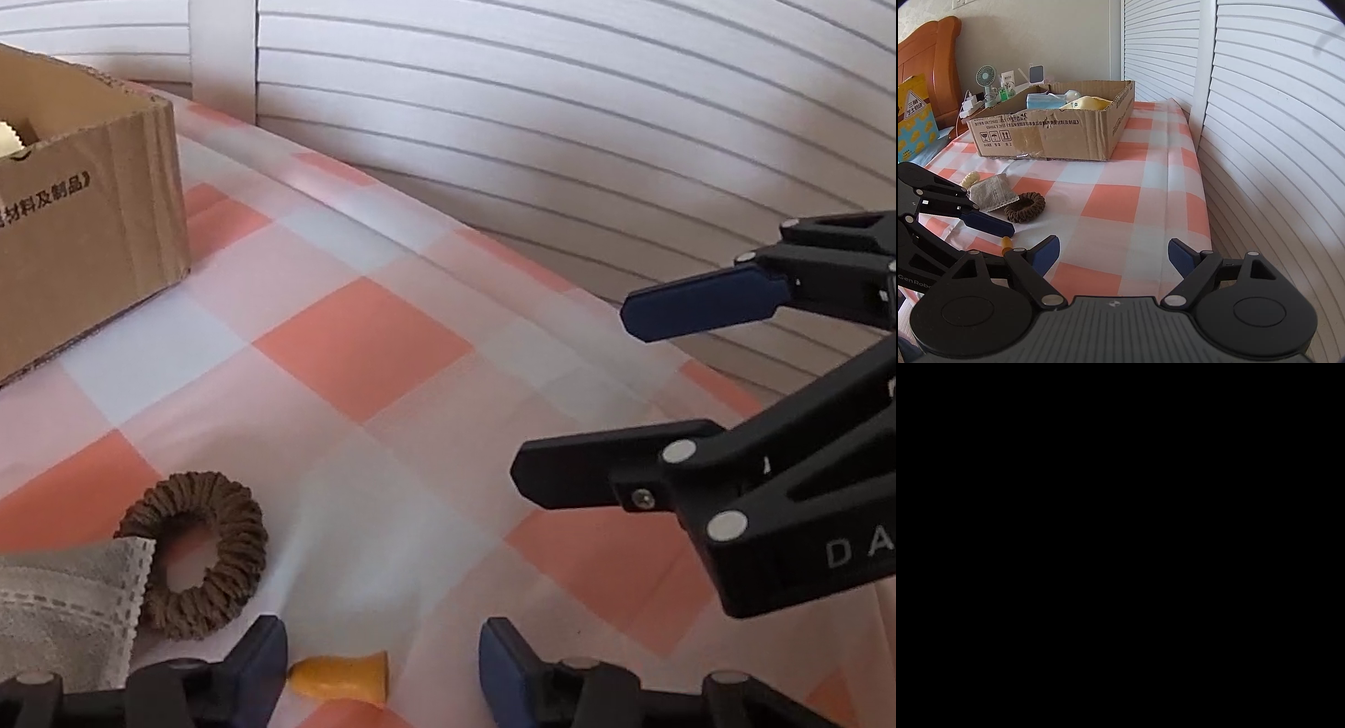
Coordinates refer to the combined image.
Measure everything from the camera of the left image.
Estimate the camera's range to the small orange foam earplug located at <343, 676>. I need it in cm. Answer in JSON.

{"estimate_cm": 14.5}

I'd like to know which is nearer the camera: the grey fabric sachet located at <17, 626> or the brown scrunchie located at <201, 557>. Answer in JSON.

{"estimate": "grey fabric sachet"}

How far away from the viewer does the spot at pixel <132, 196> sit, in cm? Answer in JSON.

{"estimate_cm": 21.2}

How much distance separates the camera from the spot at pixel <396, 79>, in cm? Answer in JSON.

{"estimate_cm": 40.0}

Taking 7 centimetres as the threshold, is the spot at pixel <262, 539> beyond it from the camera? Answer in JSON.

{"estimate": true}

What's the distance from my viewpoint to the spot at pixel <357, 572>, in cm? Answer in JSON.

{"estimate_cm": 17.3}

